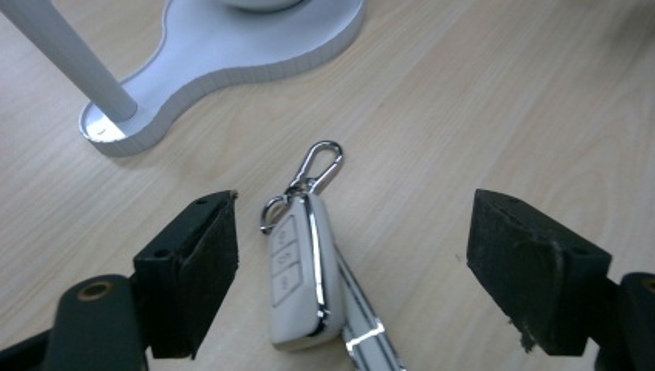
**Question:** Reading the photo as a north-up map, which of the white key fob at (x=308, y=309) or the silver clip at (x=306, y=184) would you reach first when walking in from its southern edge?
**Answer:** the white key fob

**Question:** Rejecting the object shown lower in the frame, which of the silver clip at (x=306, y=184) or the white key fob at (x=308, y=309) would be chosen?
**Answer:** the silver clip

